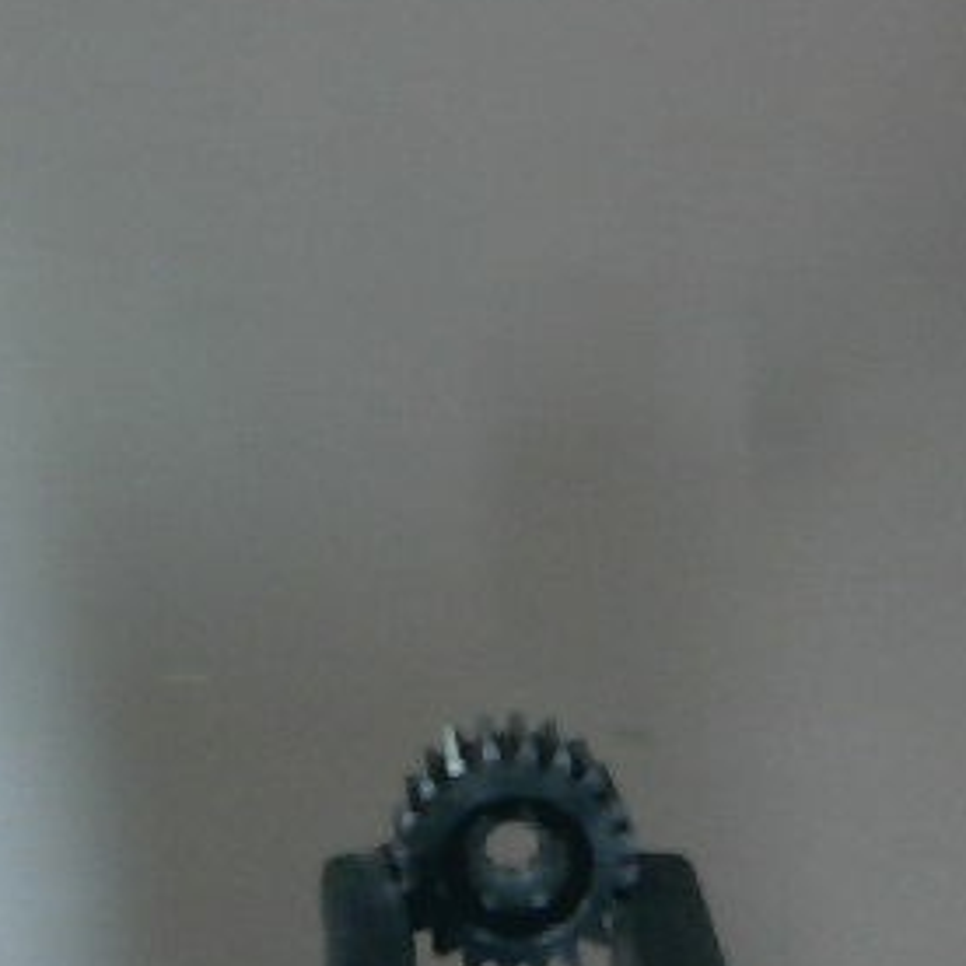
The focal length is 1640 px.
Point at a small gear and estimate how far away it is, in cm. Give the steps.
Position in the image: (509, 848)
Opposite edges: (467, 734), (553, 955)
Apparent size = sqrt((553 - 467)^2 + (955 - 734)^2) = 237 px
Real size: about 2.2 cm
Distance from the camera = focal length * real size / apparent size = 1640 * 2.2 / 237 = 15.2 cm
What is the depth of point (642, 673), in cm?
24.0
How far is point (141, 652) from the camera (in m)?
0.253
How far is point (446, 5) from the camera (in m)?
0.232
